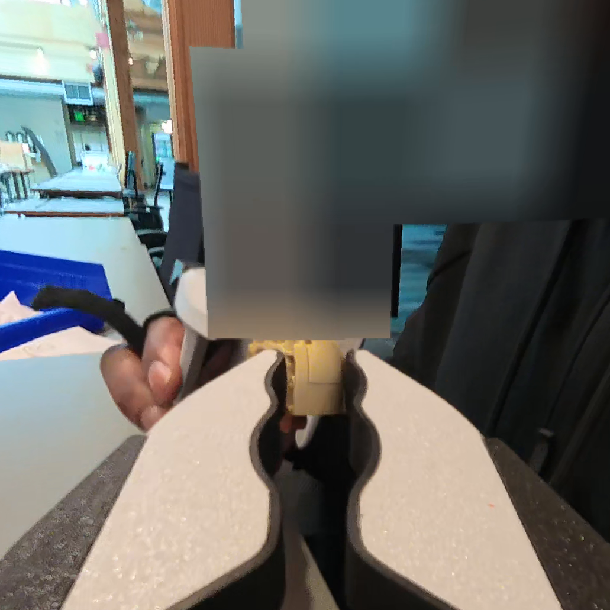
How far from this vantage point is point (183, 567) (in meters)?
0.063

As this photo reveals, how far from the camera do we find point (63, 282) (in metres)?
0.834

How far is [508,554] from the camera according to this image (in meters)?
0.064

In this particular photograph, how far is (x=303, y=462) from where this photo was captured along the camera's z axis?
0.924ft

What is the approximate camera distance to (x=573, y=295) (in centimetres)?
22.6
